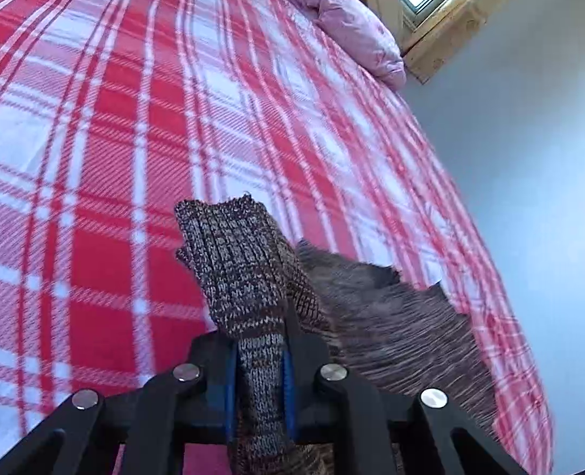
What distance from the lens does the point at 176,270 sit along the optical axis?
6.83 inches

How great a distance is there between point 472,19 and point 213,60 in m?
1.78

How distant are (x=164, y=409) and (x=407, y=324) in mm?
253

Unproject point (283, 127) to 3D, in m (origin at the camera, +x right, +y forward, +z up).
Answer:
(-0.008, 0.349, 0.119)

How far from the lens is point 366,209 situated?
1.254 ft

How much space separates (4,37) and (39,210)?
6.63 inches

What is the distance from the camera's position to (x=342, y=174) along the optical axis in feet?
1.27

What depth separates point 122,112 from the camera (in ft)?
0.66

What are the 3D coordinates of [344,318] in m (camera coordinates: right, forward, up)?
(0.038, 0.232, -0.057)

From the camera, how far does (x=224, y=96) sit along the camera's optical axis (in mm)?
300

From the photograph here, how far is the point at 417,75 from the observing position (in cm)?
164.0

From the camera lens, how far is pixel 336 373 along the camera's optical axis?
7.8 cm

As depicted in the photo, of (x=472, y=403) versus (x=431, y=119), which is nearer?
(x=472, y=403)

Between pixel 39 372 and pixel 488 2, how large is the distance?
2.12 m

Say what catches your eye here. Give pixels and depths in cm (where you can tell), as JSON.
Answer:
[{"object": "brown knitted garment", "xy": [236, 260], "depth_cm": 10.7}, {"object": "pink pillow", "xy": [354, 23], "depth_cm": 95.8}, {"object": "blue wall", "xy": [548, 174]}]

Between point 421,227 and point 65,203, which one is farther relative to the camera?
point 421,227

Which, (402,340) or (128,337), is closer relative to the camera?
(128,337)

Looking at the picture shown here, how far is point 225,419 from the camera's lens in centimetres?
6.4
